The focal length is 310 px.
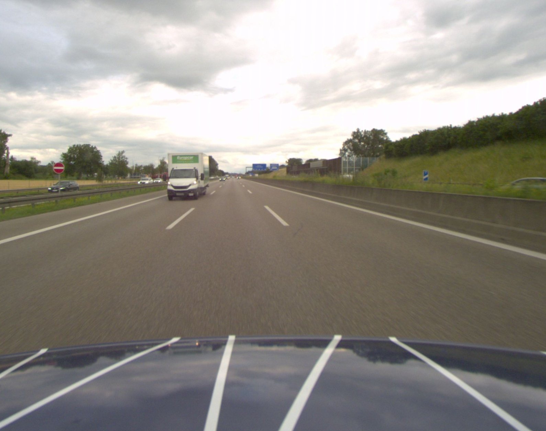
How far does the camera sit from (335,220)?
11.5 meters

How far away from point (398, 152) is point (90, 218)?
82.3m

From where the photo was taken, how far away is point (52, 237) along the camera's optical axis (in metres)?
8.49

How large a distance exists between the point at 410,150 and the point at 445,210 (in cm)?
7376

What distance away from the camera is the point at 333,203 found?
57.1 ft

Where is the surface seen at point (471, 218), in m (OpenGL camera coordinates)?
(4.79, 0.00, -8.53)

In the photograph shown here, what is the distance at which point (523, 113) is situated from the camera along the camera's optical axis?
160ft

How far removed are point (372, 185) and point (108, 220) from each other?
38.5 feet

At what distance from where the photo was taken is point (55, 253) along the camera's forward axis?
261 inches

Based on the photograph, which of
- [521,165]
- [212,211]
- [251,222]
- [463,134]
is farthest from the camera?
[463,134]

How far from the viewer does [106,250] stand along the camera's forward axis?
23.1ft

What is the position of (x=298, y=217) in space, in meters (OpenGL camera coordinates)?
(0.86, -0.01, -12.36)

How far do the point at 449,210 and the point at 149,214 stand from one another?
1120cm

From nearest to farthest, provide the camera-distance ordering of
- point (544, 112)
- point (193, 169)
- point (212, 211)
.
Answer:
point (212, 211), point (193, 169), point (544, 112)

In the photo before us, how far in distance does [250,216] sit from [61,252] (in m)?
7.04

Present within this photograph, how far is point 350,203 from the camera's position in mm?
16284

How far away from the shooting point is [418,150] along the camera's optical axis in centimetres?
7510

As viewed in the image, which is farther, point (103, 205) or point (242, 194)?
point (242, 194)

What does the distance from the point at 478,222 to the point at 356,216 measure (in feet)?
14.7

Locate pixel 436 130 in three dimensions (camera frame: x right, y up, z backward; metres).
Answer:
(33.34, 18.13, -68.90)

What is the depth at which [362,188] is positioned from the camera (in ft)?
49.4

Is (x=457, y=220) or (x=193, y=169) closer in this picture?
(x=457, y=220)
